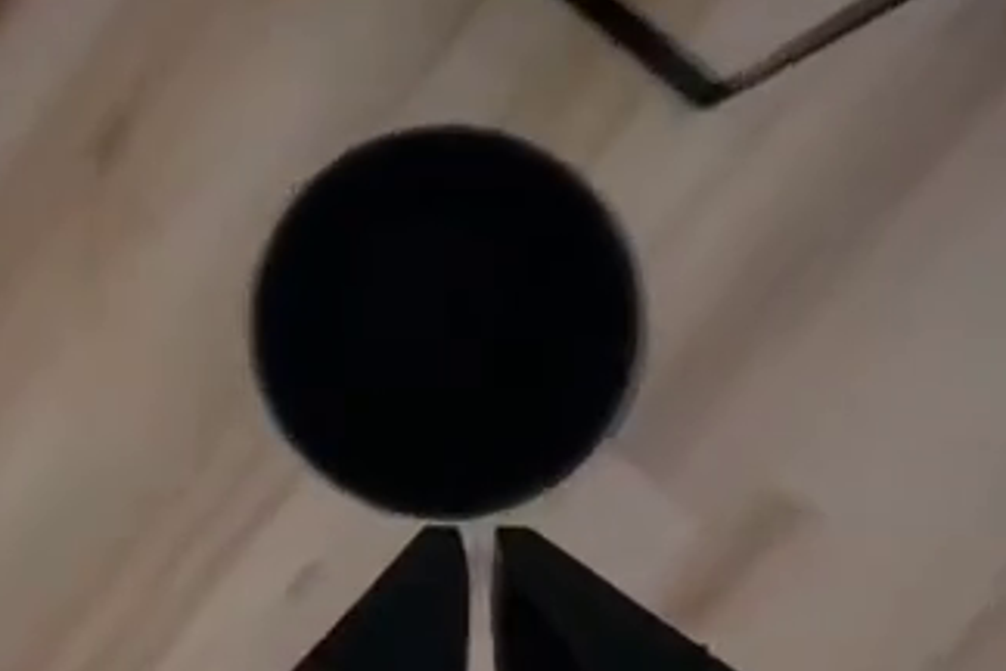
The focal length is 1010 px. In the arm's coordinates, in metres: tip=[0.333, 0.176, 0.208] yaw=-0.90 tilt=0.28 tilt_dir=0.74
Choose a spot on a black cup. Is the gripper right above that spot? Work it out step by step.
Black cup: at (501, 414)
Going straight down, the gripper lands at: (468, 493)
Offset right in the picture ~ 0.006 m
Offset up in the picture ~ 0.013 m
Picture right, in the arm's axes = (cos(yaw), sin(yaw)) = (cos(-0.90), sin(-0.90)) = (0.622, -0.783)
Picture up, in the arm's axes = (-sin(yaw), cos(yaw)) = (0.783, 0.622)
Move = offset right * picture right + offset up * picture up = 0.006 * (0.622, -0.783) + 0.013 * (0.783, 0.622) = (0.014, 0.003) m
New position = tip + move = (0.333, 0.176) + (0.014, 0.003) = (0.347, 0.179) m
Distance to move = sqrt(0.014**2 + 0.003**2) = 0.014 m
Lined up (within 0.02 m)? 0.014 < 0.02, so yes
